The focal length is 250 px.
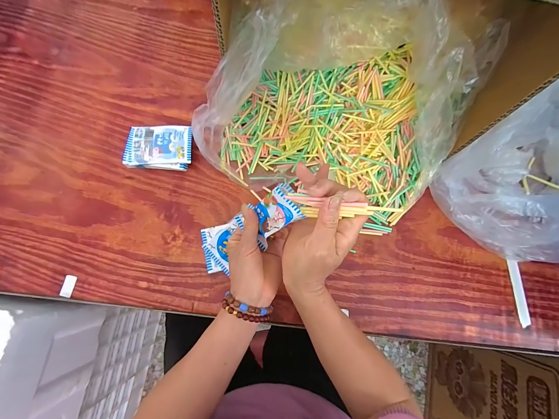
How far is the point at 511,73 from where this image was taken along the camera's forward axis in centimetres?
29.4

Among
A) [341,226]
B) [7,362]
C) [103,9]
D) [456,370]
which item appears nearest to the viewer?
[341,226]

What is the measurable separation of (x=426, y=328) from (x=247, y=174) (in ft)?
1.26

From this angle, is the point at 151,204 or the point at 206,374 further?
the point at 151,204

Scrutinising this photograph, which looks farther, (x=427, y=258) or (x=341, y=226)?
(x=427, y=258)

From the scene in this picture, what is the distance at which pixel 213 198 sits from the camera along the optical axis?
42.6cm

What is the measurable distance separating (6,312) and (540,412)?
1.05 metres

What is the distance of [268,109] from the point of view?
432mm

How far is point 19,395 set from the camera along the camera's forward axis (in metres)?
0.38

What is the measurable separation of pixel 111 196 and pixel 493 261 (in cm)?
65.9

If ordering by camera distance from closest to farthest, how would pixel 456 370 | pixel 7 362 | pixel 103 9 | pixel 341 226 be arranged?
pixel 341 226 → pixel 7 362 → pixel 103 9 → pixel 456 370

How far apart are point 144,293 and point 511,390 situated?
2.926 feet

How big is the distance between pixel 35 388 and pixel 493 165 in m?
0.83

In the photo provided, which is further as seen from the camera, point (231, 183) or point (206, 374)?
point (231, 183)

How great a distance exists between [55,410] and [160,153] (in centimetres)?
51.2

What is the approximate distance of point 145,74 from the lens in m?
0.47

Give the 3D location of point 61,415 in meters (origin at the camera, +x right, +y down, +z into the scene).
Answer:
(-0.415, 0.393, 0.469)

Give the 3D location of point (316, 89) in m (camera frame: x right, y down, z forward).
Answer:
(0.064, -0.205, 0.420)

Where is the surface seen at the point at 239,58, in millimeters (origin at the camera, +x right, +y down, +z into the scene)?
(-52, -195, 318)

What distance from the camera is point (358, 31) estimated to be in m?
0.35

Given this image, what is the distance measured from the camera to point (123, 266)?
39.8 centimetres

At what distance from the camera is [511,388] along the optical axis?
2.028 feet

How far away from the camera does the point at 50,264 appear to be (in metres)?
0.39
